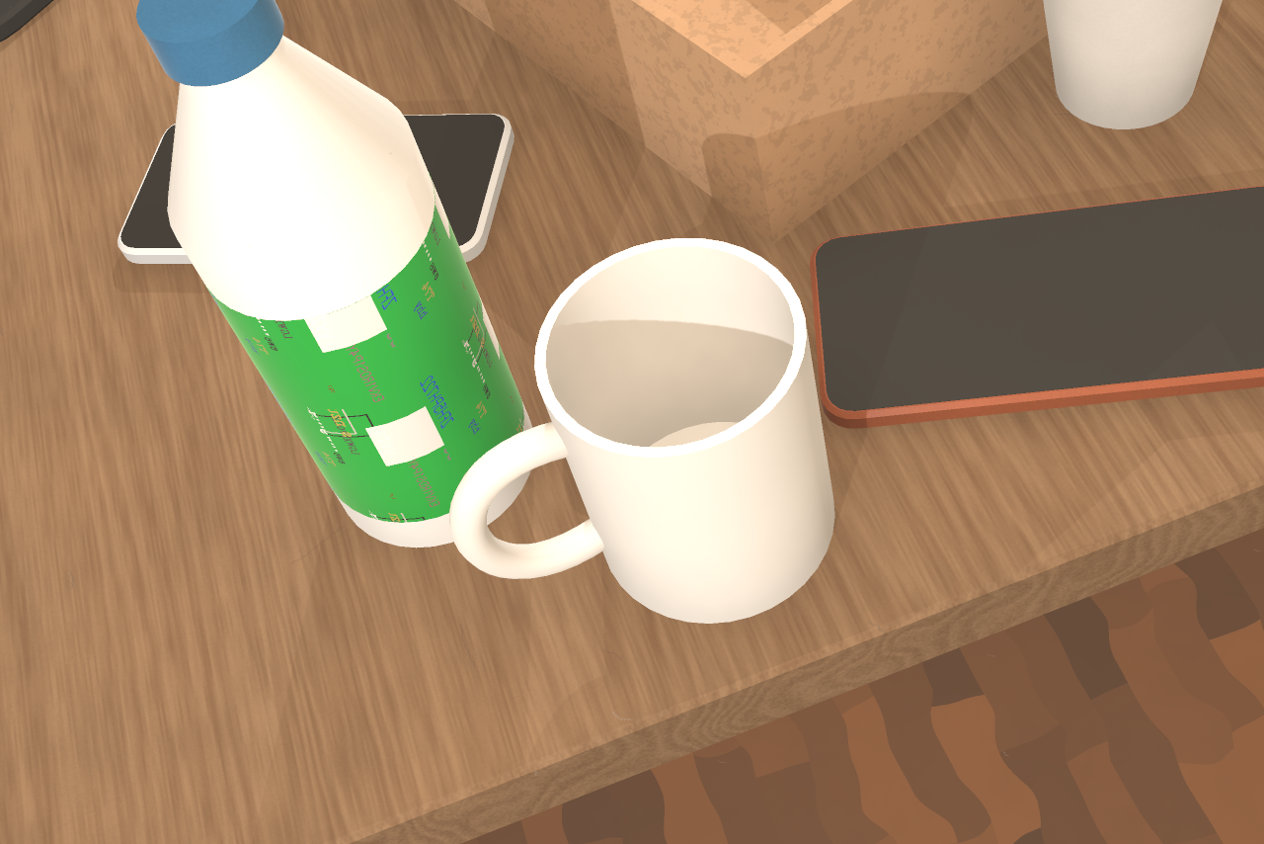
The mug at pixel [668, 383] appears at a camera distance of 48 cm.
Point [1173, 14] appears at a camera distance of 49 cm.
The bottle at pixel [333, 266] lies at roughly 39 cm from the camera.
Ranking point [823, 814] and point [51, 21] by depth, the farther comes out as point [823, 814].
Of point [320, 282] and point [680, 332], the one sitting further away is point [680, 332].
Depth-wise, of point [713, 75] and point [1150, 738], the nearer is point [713, 75].
